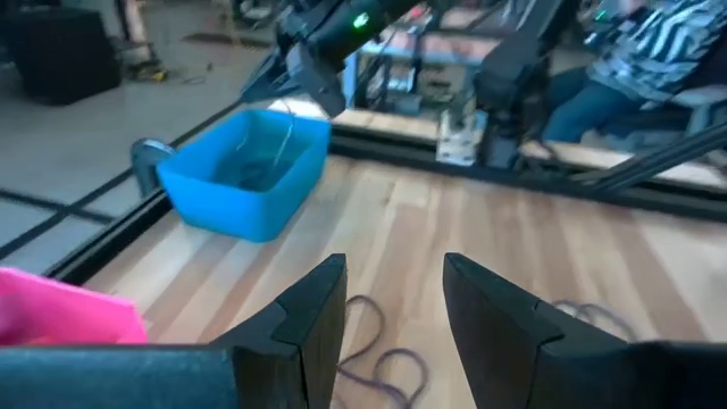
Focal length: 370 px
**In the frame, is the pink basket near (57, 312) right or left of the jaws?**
left

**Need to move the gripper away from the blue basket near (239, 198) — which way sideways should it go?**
right

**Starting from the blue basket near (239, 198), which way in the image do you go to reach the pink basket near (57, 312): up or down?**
down

